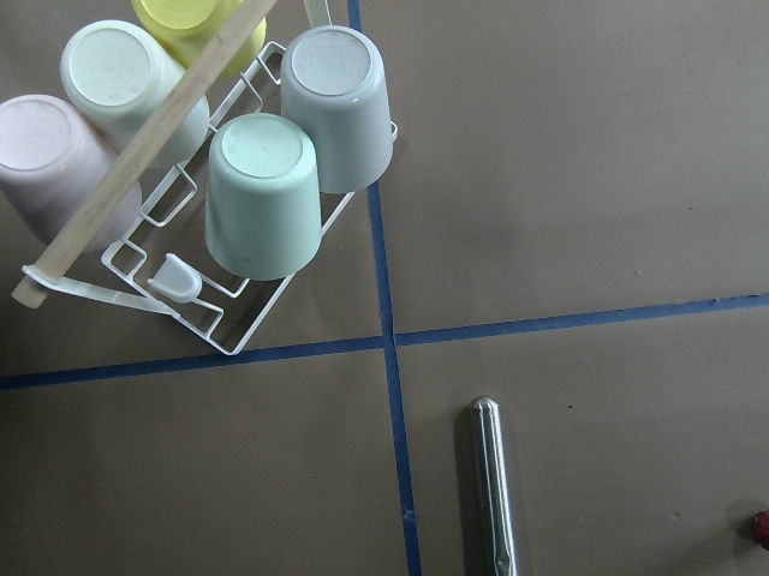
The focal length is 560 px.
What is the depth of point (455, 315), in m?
0.45
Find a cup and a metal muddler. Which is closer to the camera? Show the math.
Cup: at (262, 201), depth ≈ 29.9 cm
Metal muddler: at (484, 411), depth ≈ 41.8 cm
Comparison: 29.9 < 41.8
Closer to the camera: cup
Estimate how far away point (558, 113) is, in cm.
46.5
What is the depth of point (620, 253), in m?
0.45
